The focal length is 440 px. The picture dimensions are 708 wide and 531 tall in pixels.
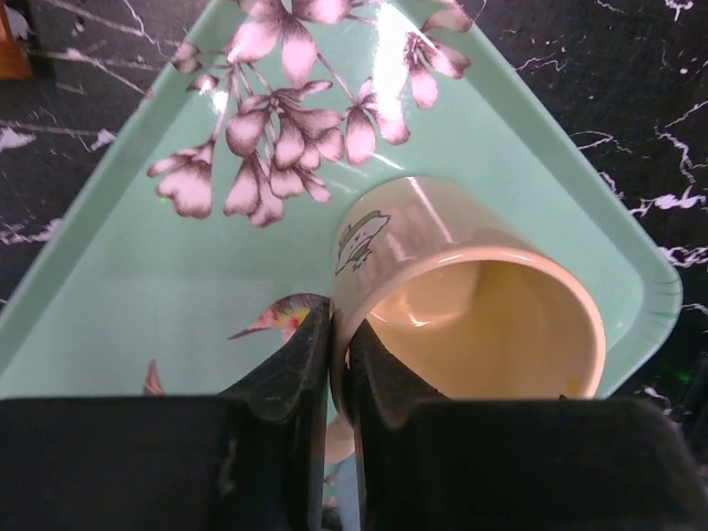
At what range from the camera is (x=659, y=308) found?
26.6cm

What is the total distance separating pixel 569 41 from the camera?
199 millimetres

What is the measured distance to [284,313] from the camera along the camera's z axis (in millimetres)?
219

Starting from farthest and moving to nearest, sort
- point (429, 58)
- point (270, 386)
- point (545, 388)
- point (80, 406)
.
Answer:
point (429, 58)
point (545, 388)
point (270, 386)
point (80, 406)

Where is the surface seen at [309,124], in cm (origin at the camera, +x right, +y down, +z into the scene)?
(-1.6, -6.2, 18.5)

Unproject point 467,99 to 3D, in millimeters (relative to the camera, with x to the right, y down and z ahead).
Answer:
(55, -77, 196)

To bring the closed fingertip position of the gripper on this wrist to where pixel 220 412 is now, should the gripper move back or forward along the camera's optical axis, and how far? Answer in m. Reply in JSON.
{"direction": "back", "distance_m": 0.116}

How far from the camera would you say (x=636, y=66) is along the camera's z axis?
21.1 centimetres

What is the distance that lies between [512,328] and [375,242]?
71 mm

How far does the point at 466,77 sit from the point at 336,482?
0.774ft

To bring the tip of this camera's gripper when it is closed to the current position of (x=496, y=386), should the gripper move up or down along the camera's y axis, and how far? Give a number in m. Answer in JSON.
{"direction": "down", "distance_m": 0.027}

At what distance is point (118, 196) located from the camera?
17.9cm

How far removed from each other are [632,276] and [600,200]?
0.221 ft

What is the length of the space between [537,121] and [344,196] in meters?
0.095

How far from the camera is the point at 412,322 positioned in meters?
0.212

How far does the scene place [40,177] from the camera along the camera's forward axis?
0.175 m

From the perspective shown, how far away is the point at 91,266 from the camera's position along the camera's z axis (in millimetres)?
190

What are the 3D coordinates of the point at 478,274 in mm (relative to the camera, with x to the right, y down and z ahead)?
(61, 3, 199)

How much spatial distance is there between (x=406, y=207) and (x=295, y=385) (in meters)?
0.101

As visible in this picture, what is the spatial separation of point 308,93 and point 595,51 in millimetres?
140

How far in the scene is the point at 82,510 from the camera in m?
0.029

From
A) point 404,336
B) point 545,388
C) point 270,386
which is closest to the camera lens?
point 270,386

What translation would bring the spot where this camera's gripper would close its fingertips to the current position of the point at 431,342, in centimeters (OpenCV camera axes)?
(4.2, 1.6, 5.3)

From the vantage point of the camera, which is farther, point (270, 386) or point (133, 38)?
point (133, 38)

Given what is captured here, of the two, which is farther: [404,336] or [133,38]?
[404,336]

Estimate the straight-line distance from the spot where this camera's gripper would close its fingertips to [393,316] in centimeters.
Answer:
6.6

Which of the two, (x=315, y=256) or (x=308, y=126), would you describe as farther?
(x=315, y=256)
